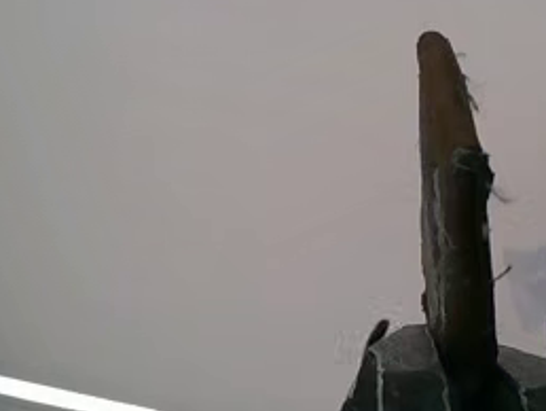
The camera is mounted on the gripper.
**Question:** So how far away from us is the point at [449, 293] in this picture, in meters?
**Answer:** 0.080

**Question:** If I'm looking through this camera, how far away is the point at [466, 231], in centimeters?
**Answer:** 7.8

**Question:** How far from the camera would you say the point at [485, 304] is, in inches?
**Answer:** 3.1

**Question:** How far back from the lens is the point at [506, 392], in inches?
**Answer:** 3.0

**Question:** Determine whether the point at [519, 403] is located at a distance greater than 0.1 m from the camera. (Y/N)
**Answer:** N

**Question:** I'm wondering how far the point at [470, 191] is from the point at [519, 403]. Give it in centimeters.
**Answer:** 2.0

